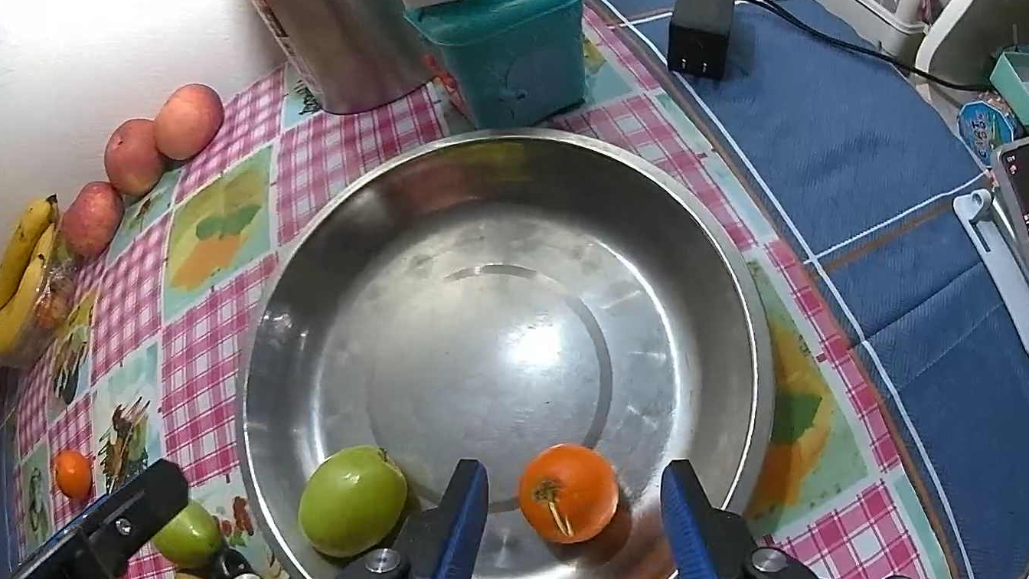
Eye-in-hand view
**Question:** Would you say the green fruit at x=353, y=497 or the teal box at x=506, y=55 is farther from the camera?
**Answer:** the teal box

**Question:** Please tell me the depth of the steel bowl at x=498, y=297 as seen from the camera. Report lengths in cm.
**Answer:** about 21.9 centimeters

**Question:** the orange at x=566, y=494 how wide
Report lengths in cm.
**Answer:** about 3.5 centimeters

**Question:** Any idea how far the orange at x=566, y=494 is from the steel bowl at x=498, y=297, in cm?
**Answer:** about 10.4 centimeters

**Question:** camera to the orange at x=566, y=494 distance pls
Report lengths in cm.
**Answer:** about 15.3 centimeters

